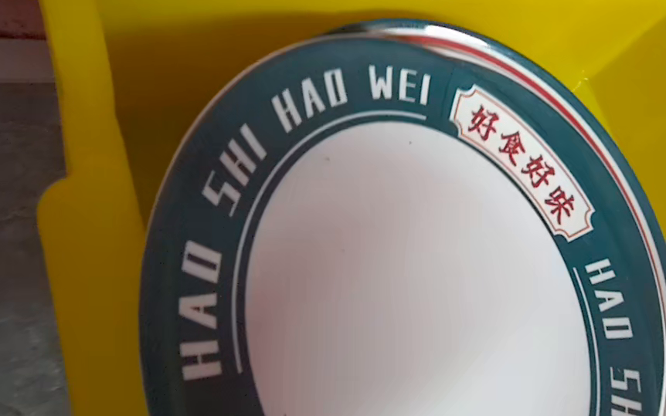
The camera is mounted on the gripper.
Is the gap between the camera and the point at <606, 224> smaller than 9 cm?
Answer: no
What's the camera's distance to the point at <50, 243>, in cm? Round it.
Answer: around 13 cm
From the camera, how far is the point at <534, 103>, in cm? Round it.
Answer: around 21 cm
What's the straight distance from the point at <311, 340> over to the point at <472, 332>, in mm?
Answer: around 59 mm
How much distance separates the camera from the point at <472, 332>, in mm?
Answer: around 181 mm
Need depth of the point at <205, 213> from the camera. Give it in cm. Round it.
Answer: around 15 cm
